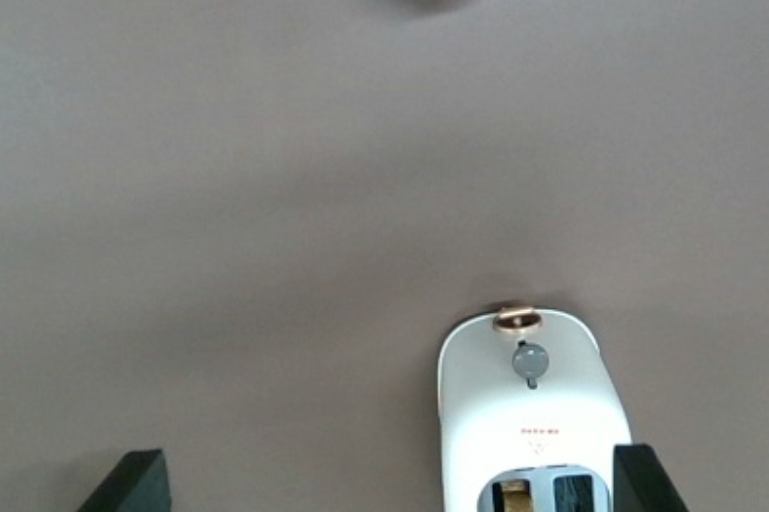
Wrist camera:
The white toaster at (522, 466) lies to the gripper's right.
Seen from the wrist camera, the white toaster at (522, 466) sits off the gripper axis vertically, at 15.4 centimetres down.
